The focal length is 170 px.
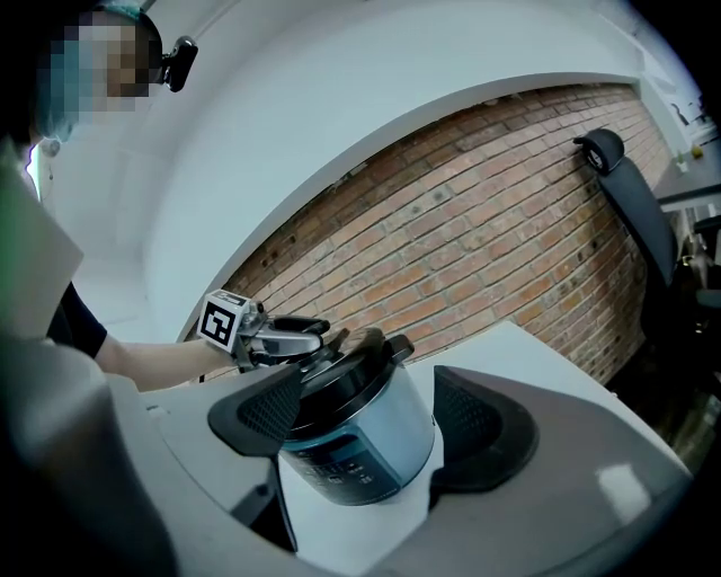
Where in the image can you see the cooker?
(362, 450)

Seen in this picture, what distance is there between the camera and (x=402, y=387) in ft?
0.717

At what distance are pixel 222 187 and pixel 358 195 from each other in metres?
0.634

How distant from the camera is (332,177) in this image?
503mm

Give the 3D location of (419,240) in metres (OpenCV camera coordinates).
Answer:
(0.179, -0.139, 0.511)

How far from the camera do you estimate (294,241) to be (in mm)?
651

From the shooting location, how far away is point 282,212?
54.0 centimetres

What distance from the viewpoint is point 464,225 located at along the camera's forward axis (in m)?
0.464

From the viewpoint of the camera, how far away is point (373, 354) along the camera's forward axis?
0.699 feet

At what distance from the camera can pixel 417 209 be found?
0.502m

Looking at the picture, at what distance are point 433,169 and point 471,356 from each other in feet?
1.912

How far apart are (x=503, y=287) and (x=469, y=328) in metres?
0.167

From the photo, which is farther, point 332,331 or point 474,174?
point 332,331

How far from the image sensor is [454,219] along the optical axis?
471mm

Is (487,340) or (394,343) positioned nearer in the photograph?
(394,343)

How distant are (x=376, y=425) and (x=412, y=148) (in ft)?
2.364

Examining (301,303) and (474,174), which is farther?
(301,303)

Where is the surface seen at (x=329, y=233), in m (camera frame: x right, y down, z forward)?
(-0.120, -0.187, 0.602)
